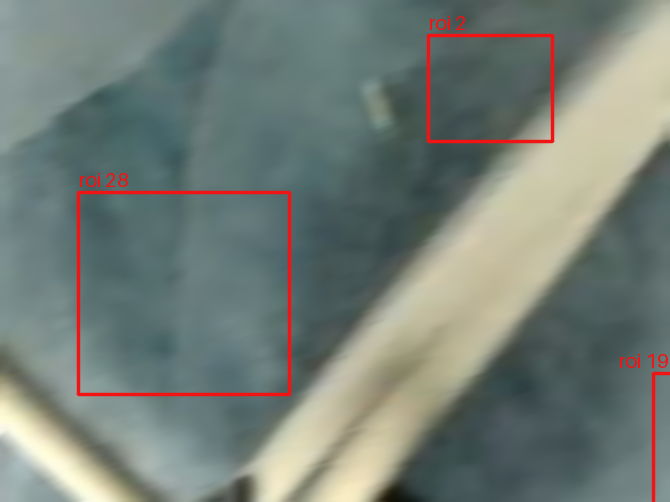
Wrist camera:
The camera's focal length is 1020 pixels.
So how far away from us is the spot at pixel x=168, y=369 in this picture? Approximately 12.3 centimeters
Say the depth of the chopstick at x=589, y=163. Approximately 8.6 centimeters
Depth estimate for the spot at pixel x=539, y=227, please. Approximately 9.1 centimeters
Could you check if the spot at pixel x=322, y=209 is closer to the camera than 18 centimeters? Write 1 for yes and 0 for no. 1
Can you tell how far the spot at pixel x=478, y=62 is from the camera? Approximately 8.6 centimeters
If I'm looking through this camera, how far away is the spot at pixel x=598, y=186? Approximately 8.7 centimeters
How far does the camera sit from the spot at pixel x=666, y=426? Approximately 9.9 centimeters
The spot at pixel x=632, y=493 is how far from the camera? Approximately 10.5 centimeters
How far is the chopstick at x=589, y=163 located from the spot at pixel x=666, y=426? Approximately 2.9 centimeters
